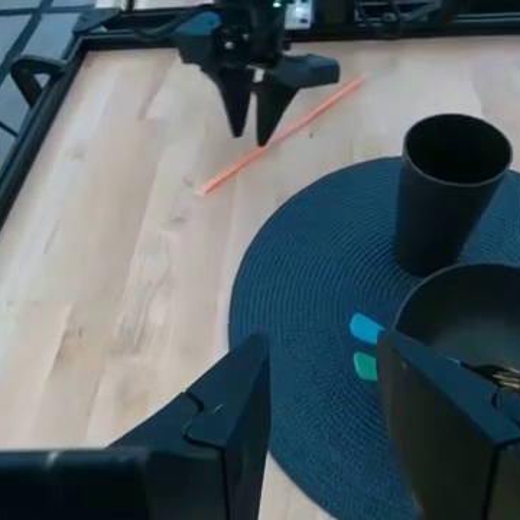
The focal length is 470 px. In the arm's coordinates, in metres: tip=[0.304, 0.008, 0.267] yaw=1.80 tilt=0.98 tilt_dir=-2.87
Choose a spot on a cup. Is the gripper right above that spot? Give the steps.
Cup: pixel (457, 149)
Where the gripper would land: (314, 519)
Offset right in the image ~ 0.123 m
Offset up in the image ~ 0.245 m
Image right, in the arm's axes = (cos(yaw), sin(yaw)) = (cos(1.80), sin(1.80)) = (-0.227, 0.974)
Image up, in the arm's axes = (-sin(yaw), cos(yaw)) = (-0.974, -0.227)
Move = offset right * image right + offset up * image up = 0.123 * (-0.227, 0.974) + 0.245 * (-0.974, -0.227) = (-0.267, 0.064) m
Target = tip + move = (0.304, 0.008) + (-0.267, 0.064) = (0.037, 0.072) m
Length of the move = sqrt((-0.267)**2 + 0.064**2) = 0.275 m
Lined up (within 0.02 m)? 0.275 >= 0.02, so no
